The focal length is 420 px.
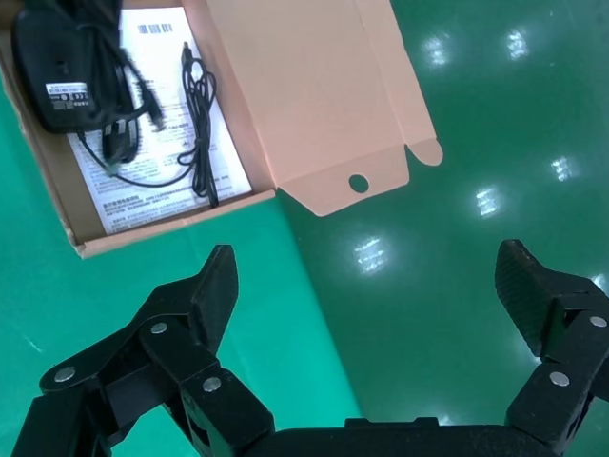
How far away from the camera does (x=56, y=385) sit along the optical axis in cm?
8.9

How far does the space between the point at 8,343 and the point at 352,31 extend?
0.464 metres

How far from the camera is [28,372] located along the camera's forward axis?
354 millimetres

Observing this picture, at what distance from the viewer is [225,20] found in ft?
1.378

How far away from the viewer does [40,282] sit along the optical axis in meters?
0.368

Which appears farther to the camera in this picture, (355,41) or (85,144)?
(355,41)

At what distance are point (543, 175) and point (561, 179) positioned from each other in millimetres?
57

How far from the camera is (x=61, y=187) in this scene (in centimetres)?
37.9

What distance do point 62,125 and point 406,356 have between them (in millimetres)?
459

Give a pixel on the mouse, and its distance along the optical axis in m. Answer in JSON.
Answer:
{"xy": [56, 72], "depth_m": 0.351}

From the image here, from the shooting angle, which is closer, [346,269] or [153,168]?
[153,168]

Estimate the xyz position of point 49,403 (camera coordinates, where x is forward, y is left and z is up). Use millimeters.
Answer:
(84, 49, -34)

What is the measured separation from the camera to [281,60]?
0.446 m

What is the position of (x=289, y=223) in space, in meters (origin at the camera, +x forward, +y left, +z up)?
(0.486, 0.016, 0.006)

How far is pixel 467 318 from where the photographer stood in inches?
23.75

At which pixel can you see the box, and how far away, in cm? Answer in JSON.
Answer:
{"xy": [315, 87], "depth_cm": 46.7}

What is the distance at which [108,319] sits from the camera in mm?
388

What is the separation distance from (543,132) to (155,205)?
0.679 metres

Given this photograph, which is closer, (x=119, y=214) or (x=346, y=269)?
(x=119, y=214)
